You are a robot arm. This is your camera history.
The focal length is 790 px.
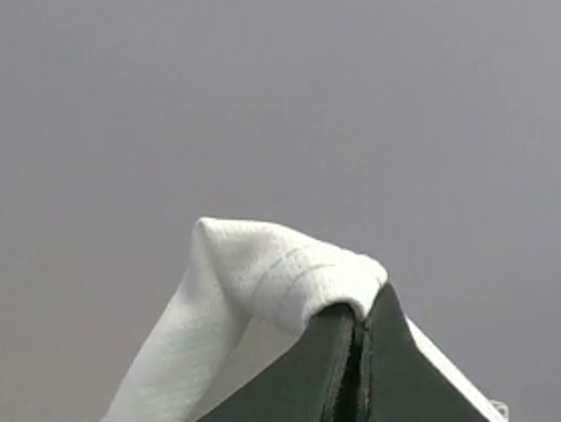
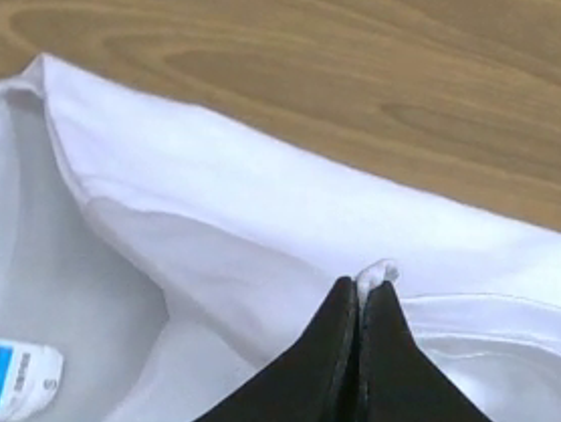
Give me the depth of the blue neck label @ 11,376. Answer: Approximately 27.2 cm
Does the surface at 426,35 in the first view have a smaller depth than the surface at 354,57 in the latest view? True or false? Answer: False
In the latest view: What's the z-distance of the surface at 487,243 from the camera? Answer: Approximately 34.4 cm
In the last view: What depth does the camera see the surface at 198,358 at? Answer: Approximately 28.5 cm
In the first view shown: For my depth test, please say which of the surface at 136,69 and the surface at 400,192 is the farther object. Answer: The surface at 400,192
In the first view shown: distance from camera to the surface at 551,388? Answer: Approximately 97.5 cm
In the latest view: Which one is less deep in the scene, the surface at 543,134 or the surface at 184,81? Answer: The surface at 184,81
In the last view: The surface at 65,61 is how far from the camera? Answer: Approximately 30.8 cm
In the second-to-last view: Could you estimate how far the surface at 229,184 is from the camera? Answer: Approximately 70.6 cm
